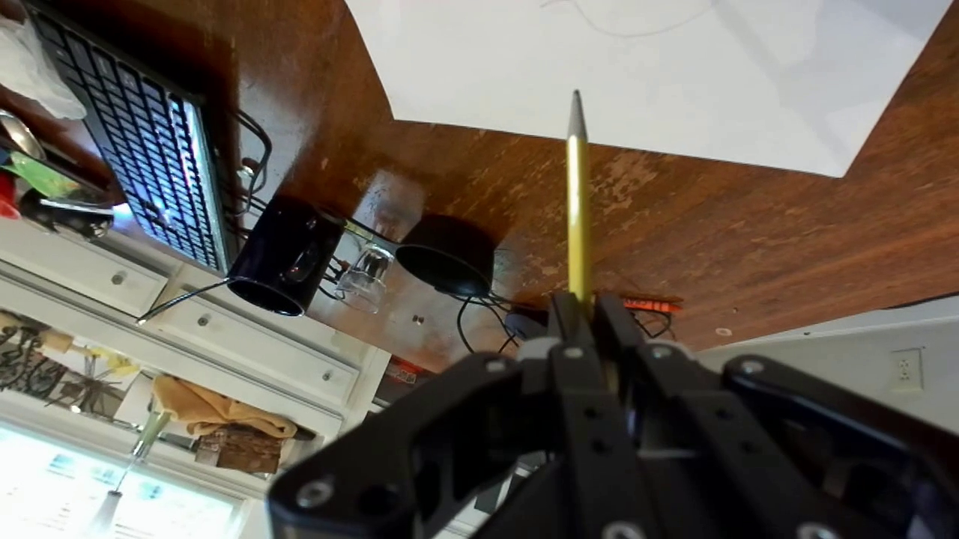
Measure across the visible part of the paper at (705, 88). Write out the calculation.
Actual size ≈ 27.3 cm
Opposite edges: (384, 88), (896, 88)
Apparent size = 896 - 384 = 512 px
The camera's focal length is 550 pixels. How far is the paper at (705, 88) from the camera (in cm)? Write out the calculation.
Distance from the camera = focal length × actual size / apparent size = 550 × 27.3 / 512 = 29.3 cm
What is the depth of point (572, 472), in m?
0.081
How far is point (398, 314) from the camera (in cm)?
74.7
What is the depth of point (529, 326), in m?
0.596
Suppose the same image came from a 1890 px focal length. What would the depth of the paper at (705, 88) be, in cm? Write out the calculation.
Distance from the camera = focal length × actual size / apparent size = 1890 × 27.3 / 512 = 100.8 cm
